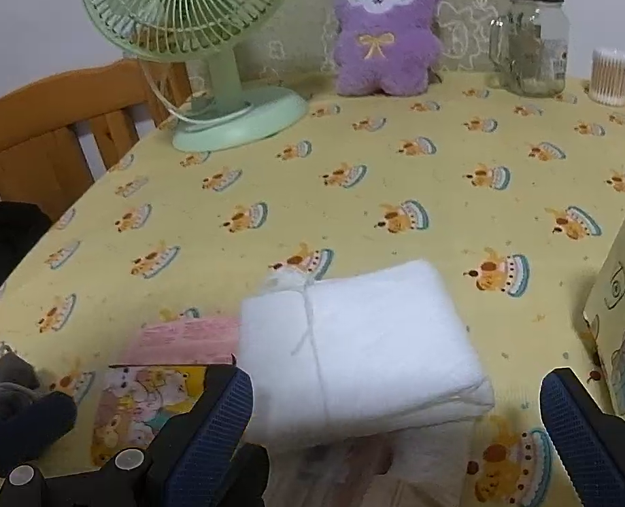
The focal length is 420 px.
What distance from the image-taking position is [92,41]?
2.055 ft

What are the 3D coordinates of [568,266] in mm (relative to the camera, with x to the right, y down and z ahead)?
(147, 7, 210)

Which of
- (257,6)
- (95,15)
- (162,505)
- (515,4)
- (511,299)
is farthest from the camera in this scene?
(515,4)

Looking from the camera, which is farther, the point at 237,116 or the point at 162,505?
the point at 237,116

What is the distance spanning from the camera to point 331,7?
21.35 inches

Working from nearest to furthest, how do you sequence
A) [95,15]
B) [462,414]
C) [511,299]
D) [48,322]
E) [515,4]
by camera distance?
[462,414] → [511,299] → [48,322] → [95,15] → [515,4]

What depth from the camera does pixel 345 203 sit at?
0.306 meters

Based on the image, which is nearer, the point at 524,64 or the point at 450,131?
the point at 450,131

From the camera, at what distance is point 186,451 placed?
0.079 m

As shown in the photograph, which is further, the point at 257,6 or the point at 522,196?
the point at 257,6

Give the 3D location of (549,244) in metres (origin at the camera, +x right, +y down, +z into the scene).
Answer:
(0.145, -0.006, 0.229)

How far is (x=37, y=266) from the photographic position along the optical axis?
1.074 feet

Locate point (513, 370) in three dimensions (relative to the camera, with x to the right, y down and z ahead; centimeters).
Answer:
(8.9, 5.3, 16.8)

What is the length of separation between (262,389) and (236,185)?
0.253 meters

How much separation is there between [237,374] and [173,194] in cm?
30.0

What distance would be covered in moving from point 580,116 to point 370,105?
0.809 feet

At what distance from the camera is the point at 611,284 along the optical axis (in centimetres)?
13.8

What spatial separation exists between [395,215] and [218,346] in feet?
0.488

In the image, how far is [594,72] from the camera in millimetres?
414

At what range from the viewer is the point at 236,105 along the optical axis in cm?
47.9

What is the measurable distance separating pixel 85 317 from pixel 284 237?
0.501 feet

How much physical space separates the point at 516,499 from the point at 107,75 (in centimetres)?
79.2

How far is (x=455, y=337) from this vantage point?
13.8 centimetres
